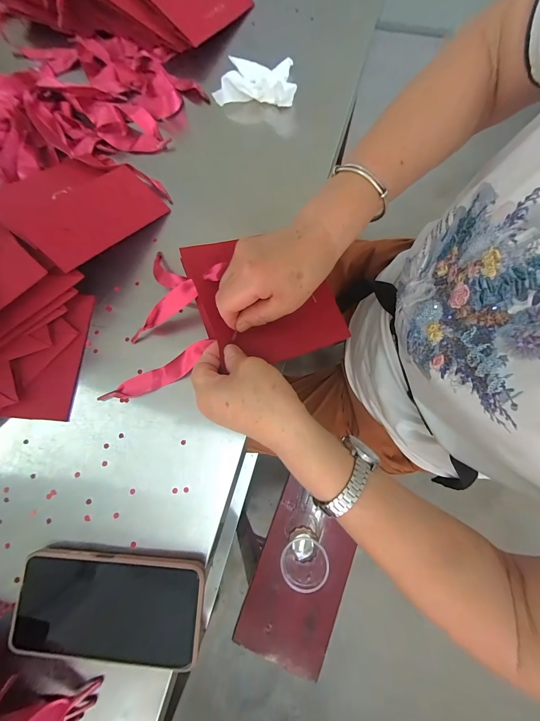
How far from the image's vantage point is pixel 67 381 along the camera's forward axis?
0.963ft

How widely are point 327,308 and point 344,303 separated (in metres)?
0.218

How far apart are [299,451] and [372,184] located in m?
0.221

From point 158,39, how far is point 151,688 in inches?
29.10

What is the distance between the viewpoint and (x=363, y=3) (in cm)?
39.6

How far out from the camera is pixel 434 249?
0.264 metres

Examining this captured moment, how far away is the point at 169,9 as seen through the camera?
358 millimetres

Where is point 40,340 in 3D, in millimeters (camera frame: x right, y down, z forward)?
(-237, -20, 284)

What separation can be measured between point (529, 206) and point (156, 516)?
0.374m

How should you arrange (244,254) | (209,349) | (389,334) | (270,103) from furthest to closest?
1. (270,103)
2. (389,334)
3. (209,349)
4. (244,254)

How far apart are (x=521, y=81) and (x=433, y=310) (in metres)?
0.181

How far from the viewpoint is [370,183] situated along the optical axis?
0.748 ft

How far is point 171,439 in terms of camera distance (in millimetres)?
278

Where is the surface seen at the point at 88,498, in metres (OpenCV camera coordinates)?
(-0.179, 0.136, 0.271)

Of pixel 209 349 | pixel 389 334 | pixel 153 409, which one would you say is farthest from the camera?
pixel 389 334

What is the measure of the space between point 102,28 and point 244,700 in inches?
65.53

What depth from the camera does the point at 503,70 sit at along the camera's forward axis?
0.213 metres

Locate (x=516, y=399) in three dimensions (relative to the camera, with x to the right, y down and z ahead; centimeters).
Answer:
(15.2, 2.4, 17.0)

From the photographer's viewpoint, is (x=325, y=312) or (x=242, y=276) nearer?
(x=242, y=276)

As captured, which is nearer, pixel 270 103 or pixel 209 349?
pixel 209 349

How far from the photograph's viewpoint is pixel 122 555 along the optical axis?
0.252 metres

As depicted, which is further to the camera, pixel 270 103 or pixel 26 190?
pixel 270 103

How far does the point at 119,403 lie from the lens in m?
0.289
